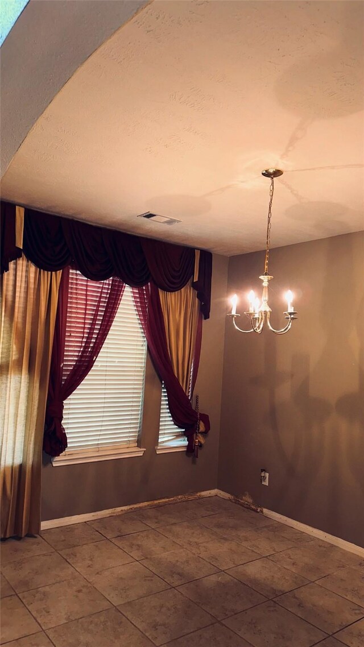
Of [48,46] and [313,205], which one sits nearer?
[48,46]

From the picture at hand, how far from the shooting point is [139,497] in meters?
4.72

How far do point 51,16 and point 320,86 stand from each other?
1095 millimetres

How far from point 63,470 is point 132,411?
87 centimetres

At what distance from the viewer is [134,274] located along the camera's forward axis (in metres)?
4.52

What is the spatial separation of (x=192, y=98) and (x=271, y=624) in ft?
9.93

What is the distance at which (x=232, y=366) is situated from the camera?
5.28 metres

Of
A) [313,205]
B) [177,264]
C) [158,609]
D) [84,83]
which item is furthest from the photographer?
[177,264]

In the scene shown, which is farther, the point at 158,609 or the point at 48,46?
the point at 158,609

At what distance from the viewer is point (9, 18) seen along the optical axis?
5.99 feet

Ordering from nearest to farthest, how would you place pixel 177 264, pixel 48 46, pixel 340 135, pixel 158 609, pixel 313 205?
1. pixel 48 46
2. pixel 340 135
3. pixel 158 609
4. pixel 313 205
5. pixel 177 264

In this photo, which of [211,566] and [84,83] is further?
[211,566]

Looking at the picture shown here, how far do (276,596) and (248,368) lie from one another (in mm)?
2346

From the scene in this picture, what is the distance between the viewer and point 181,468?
198 inches

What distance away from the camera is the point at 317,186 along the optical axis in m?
3.08

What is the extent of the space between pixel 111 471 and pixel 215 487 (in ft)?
4.62

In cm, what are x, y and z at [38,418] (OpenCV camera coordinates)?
(-122, 81, 396)

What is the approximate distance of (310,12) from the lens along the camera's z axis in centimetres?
154

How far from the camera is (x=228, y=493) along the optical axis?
5184 mm

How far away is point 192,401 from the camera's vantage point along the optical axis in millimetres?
5137

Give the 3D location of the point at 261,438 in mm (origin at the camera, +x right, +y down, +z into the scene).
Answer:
(836, 1198, 4832)

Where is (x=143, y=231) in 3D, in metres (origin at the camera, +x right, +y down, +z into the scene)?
(-0.37, -0.89, 4.44)

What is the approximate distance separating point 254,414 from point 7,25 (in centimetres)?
405
